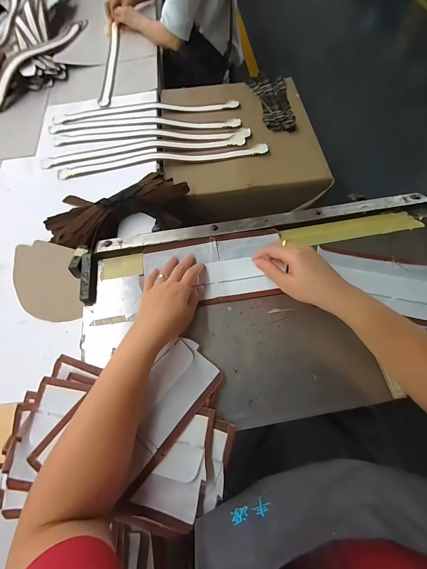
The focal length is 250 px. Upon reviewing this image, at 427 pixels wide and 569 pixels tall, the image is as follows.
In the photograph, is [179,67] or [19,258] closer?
[19,258]

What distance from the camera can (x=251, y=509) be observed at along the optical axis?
23.1 centimetres

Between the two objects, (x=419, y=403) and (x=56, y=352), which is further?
(x=56, y=352)

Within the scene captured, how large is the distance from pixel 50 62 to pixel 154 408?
3.882 ft

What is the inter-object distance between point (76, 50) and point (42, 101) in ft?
0.915

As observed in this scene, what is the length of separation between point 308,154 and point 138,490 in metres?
0.806

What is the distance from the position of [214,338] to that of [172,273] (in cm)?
11.3

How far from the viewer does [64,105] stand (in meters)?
0.797

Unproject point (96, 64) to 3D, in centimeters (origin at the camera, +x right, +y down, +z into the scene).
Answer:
(-42.2, -79.7, 92.0)

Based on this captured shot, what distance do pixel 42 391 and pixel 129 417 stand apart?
5.58 inches

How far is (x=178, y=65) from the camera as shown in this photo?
1086 mm

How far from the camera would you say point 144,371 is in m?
0.300

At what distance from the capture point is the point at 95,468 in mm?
255

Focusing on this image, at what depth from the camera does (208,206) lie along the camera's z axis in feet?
2.225

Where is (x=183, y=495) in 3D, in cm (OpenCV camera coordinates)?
(-3.4, 23.8, 28.6)

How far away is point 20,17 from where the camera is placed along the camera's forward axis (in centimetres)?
93.3

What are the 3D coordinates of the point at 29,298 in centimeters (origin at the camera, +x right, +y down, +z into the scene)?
(-39.6, 2.9, 54.7)

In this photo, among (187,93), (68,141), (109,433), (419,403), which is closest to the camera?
(109,433)

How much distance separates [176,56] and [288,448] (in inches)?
55.78

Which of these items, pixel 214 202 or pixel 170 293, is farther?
pixel 214 202

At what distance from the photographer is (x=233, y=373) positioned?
345mm

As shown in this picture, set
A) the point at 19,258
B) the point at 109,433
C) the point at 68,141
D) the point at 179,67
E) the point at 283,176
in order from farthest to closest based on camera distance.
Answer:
the point at 179,67, the point at 68,141, the point at 283,176, the point at 19,258, the point at 109,433

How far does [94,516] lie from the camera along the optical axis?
251 millimetres
